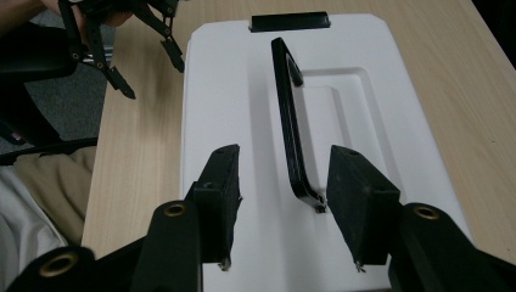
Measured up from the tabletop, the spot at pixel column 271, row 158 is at 15cm.
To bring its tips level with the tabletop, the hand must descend 20cm.
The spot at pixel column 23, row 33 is 2cm above the tabletop.
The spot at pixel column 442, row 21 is 0cm above the tabletop.
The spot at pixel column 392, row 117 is 15cm above the tabletop.
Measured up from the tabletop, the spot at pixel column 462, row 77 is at 0cm.
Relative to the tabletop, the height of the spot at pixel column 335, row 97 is 14cm.
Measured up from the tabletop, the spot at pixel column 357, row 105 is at 14cm.
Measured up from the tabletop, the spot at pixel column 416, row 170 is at 15cm.
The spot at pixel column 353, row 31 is 15cm above the tabletop.
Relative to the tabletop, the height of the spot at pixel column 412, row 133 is 14cm.
